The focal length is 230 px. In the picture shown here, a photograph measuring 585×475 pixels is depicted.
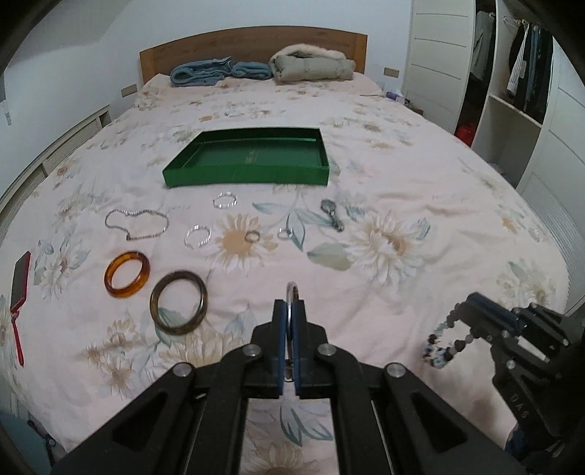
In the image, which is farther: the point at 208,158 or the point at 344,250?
the point at 208,158

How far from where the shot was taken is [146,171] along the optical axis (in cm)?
42.2

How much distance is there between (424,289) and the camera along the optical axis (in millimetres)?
237

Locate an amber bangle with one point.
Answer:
(127, 275)

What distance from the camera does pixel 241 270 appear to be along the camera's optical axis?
254 mm

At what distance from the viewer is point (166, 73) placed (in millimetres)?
1192

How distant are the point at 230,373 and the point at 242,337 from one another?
0.146m

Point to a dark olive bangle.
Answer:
(178, 308)

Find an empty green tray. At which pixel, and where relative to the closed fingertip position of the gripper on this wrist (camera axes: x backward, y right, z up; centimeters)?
(249, 157), offset (-30.8, -8.5, 21.9)

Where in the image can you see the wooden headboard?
(252,44)

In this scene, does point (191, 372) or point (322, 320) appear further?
point (322, 320)

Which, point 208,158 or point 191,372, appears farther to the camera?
point 208,158

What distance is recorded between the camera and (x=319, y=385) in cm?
6.6

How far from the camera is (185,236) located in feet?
0.951

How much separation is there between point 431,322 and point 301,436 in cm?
18.4

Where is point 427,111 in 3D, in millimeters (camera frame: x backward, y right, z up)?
(-1419, 1197, 1175)

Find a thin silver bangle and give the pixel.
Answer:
(293, 291)

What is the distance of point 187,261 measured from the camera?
262mm

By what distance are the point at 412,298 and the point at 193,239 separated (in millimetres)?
289

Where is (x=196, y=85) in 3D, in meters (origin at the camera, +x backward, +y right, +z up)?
(-1.084, -0.605, 1.041)

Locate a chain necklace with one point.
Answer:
(137, 224)

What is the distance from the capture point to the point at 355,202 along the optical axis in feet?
1.120

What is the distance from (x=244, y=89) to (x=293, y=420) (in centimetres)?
143.7
